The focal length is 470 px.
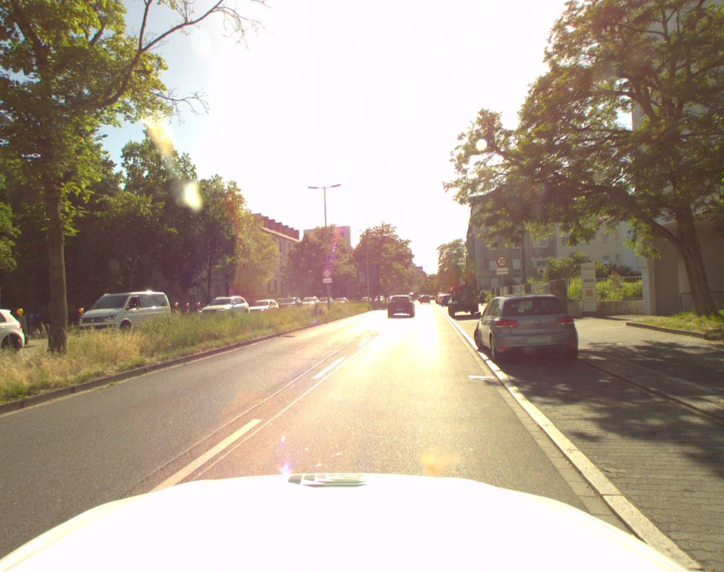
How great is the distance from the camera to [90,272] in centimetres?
3659

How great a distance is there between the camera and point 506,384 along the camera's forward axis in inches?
329

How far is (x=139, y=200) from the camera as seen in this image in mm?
35451

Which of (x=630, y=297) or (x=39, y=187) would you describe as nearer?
(x=39, y=187)

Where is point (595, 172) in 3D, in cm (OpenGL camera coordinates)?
(705, 341, -1520)

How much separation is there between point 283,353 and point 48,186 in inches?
265

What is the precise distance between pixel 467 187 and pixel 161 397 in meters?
13.6

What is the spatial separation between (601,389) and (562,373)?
61.0 inches

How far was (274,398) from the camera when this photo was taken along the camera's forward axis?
6.99 m

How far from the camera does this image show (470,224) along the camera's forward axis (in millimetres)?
16049

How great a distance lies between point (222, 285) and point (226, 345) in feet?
177

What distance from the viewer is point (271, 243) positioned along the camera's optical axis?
2975 inches

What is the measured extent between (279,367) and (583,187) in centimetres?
1113

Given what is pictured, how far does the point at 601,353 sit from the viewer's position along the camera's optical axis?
429 inches

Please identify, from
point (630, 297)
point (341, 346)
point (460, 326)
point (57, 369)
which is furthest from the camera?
point (630, 297)

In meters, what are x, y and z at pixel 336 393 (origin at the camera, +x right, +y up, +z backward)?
(-0.44, -1.67, -7.36)

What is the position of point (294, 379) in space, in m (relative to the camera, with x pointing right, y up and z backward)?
(-1.28, -1.72, -8.65)

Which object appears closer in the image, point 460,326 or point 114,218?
point 460,326

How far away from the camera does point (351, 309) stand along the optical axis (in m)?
37.6

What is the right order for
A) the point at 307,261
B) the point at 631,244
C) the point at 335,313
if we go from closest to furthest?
the point at 631,244, the point at 335,313, the point at 307,261

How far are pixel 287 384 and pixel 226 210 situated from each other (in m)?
44.7

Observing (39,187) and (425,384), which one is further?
(39,187)

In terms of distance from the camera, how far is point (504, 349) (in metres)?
10.4
